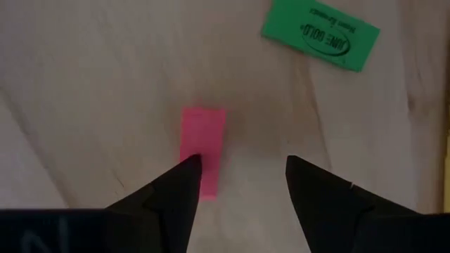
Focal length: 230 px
Which way the green eraser @ (310, 27) moves to reach the pink eraser @ (202, 120), left or right in the image: left.
In this shot, the vertical image direction of the green eraser @ (310, 27) with respect to the pink eraser @ (202, 120) is up.
